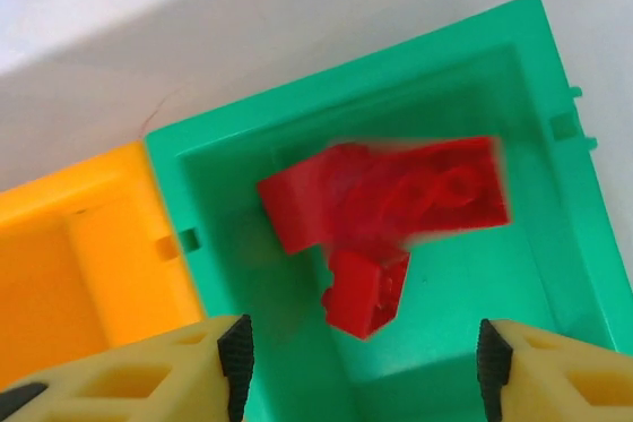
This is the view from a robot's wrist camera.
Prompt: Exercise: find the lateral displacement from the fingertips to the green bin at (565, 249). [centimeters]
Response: right: 6.2

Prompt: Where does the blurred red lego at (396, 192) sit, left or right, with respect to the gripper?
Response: right

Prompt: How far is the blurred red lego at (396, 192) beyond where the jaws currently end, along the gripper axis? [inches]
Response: 2.8

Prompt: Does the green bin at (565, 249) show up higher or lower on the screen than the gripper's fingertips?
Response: Higher

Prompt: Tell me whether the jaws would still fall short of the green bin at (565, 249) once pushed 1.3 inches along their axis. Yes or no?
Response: Yes

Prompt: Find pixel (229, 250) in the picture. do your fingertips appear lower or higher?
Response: Lower

